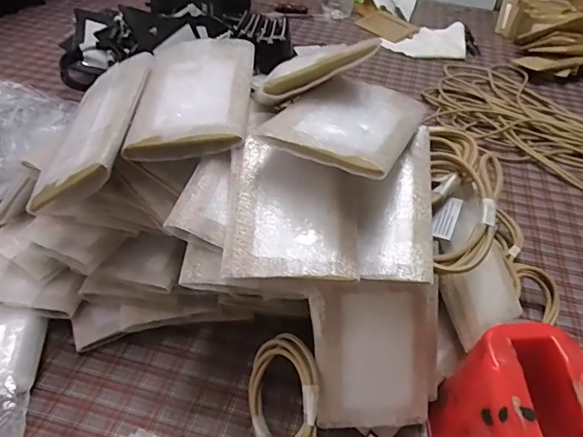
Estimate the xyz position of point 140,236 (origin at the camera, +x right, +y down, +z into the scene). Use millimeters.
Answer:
(-111, 14, 334)

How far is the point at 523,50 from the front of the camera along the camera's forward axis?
2.779 feet

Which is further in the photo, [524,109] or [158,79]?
[524,109]

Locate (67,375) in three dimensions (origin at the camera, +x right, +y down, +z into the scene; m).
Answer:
(-0.169, 0.119, 0.337)

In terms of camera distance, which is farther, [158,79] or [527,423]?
[158,79]

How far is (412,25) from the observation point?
0.935m

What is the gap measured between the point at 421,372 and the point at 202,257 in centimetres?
16.4

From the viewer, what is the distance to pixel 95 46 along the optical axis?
640mm

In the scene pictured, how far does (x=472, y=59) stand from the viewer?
83.8cm

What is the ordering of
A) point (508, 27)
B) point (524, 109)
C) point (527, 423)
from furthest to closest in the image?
point (508, 27), point (524, 109), point (527, 423)

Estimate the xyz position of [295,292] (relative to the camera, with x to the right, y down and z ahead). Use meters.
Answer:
(0.003, 0.046, 0.272)

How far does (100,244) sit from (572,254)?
0.470 metres

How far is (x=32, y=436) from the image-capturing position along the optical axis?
0.300 metres

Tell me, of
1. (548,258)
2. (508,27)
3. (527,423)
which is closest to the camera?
(527,423)

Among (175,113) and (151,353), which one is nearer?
(175,113)

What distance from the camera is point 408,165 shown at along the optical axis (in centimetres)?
29.5

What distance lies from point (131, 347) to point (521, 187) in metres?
0.489

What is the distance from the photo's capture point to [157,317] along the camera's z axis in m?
0.350

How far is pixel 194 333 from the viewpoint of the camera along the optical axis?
37.5 cm

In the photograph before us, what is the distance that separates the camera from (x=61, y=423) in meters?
0.309

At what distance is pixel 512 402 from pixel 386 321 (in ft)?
0.280

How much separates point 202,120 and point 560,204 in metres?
0.466

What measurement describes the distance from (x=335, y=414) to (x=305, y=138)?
0.606 feet
